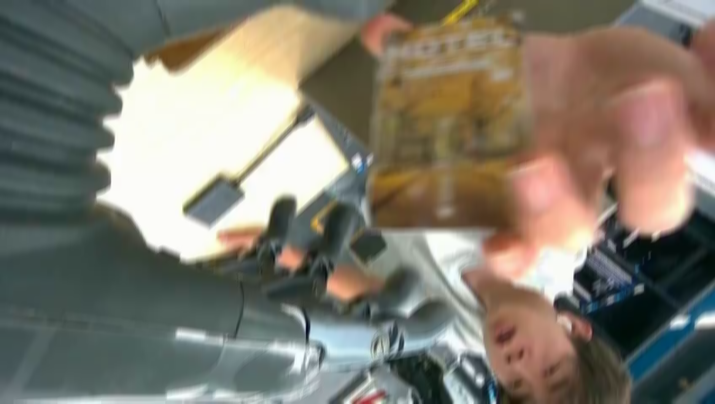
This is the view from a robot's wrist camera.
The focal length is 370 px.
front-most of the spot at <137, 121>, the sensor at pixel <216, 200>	spot at <137, 121>
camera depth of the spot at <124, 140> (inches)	14.5
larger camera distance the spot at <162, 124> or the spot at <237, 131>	spot at <237, 131>
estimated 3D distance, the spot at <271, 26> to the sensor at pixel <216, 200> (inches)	9.0
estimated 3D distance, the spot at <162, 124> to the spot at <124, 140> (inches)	1.6
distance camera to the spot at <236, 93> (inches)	16.1
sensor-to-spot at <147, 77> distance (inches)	13.4
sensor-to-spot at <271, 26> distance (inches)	14.8
